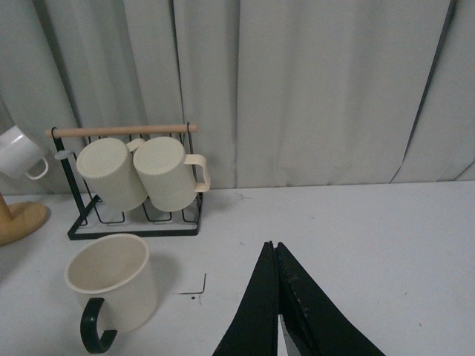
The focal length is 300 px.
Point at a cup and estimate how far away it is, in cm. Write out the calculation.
Position in the image: (109, 276)
Edge pixels: (99, 238), (125, 331)
Size in the image = √((125 − 99)² + (331 − 238)²) = 97 px
Real size ≈ 11.6 cm
Distance = focal length × real size ÷ size in the image = 300 × 11.6 ÷ 97 = 35.9 cm
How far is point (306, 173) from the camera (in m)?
0.620
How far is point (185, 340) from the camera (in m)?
0.348
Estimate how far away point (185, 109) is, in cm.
51.6
